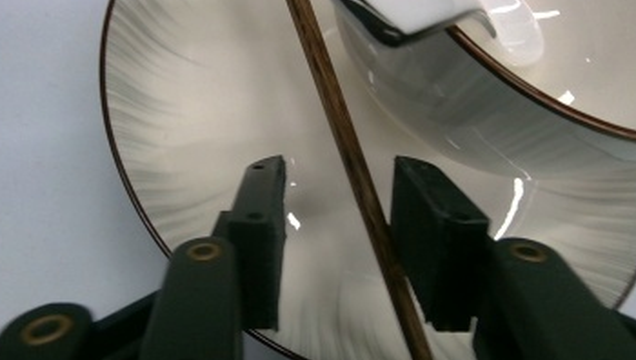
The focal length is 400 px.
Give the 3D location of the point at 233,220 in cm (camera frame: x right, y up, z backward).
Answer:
(-1.6, -0.8, -7.2)

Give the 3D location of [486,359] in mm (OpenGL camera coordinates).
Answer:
(29, -31, -69)

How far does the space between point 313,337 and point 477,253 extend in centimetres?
5.0

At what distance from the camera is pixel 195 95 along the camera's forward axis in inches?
5.00

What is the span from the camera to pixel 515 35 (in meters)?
0.144

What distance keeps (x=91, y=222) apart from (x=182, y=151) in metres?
0.036

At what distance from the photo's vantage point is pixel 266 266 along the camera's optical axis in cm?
7.3

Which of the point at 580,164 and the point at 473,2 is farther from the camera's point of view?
the point at 580,164

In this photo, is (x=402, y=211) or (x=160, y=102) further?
(x=160, y=102)

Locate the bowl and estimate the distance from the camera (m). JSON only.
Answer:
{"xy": [606, 48], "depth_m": 0.135}

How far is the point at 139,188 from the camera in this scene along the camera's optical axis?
96mm

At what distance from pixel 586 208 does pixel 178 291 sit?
143 mm

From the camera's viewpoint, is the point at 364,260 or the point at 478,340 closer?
the point at 478,340

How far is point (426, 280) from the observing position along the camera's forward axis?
7.7cm

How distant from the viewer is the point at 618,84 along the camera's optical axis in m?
0.127

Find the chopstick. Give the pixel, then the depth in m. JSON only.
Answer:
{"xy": [351, 164], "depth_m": 0.092}

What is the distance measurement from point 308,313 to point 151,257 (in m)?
0.051

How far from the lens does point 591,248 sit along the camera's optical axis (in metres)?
0.134

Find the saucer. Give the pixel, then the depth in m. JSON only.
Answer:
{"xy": [188, 130], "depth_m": 0.122}

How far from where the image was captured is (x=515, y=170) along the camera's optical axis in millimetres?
100
